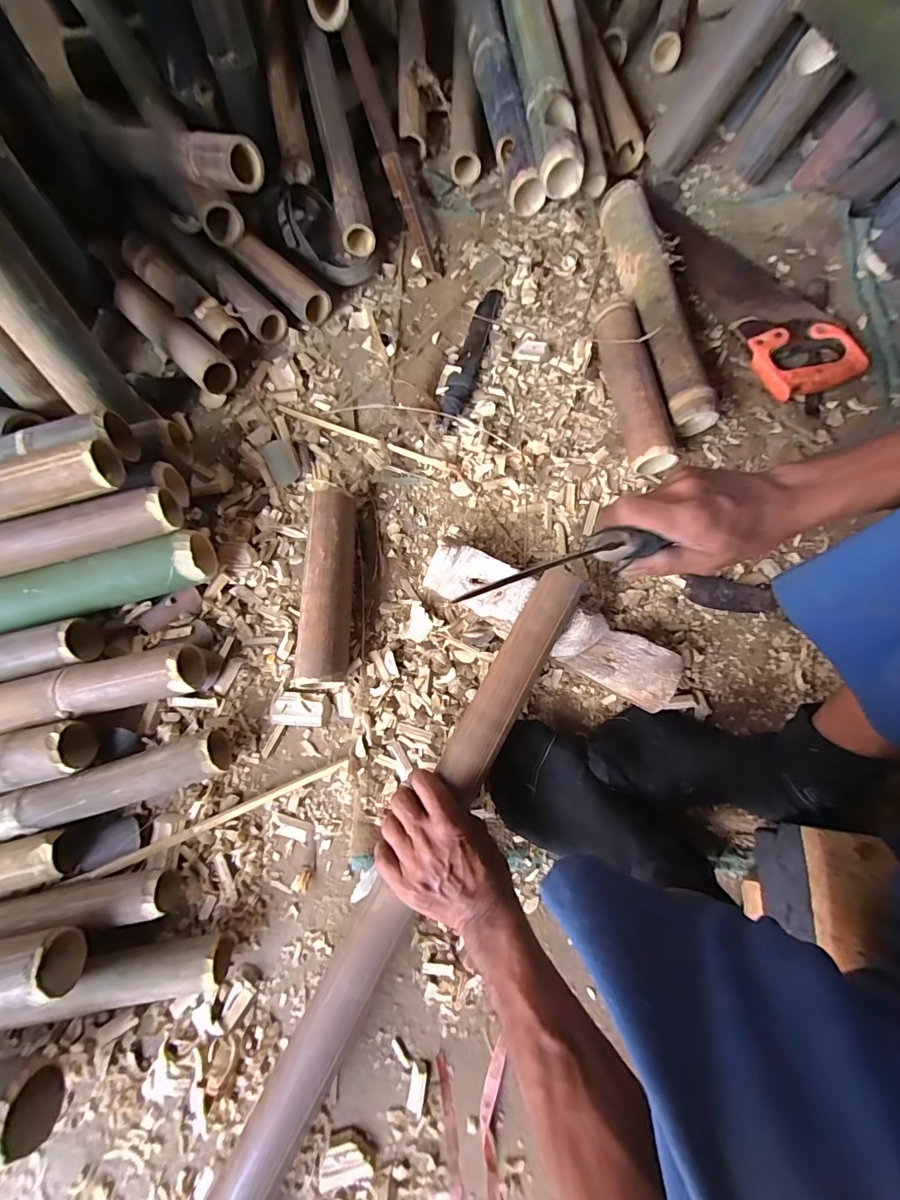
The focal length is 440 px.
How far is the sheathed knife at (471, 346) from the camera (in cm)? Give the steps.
Opposite edges: (498, 289), (447, 417)
Real size parallel to the image plane ≈ 20.5 cm
Size in the image = √((498 - 447)² + (417 - 289)²) = 138 px
Distance = focal length × real size / size in the image = 440 × 20.5 / 138 = 65.4 cm
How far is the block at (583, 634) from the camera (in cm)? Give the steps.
Opposite edges: (429, 562), (693, 702)
Real size parallel to the image plane ≈ 35.2 cm
Size in the image = √((693 - 429)² + (702 - 562)²) = 299 px
Distance = focal length × real size / size in the image = 440 × 35.2 / 299 = 51.8 cm
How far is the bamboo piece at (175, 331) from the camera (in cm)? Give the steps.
Opposite edges: (115, 282), (233, 390)
Real size parallel to the image plane ≈ 23.5 cm
Size in the image = √((233 - 115)² + (390 - 282)²) = 160 px
Distance = focal length × real size / size in the image = 440 × 23.5 / 160 = 64.6 cm
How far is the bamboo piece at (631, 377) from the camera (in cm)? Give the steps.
Opposite edges: (604, 304), (659, 474)
Real size parallel to the image plane ≈ 24.5 cm
Size in the image = √((659 - 604)² + (474 - 304)²) = 179 px
Distance = focal length × real size / size in the image = 440 × 24.5 / 179 = 60.2 cm
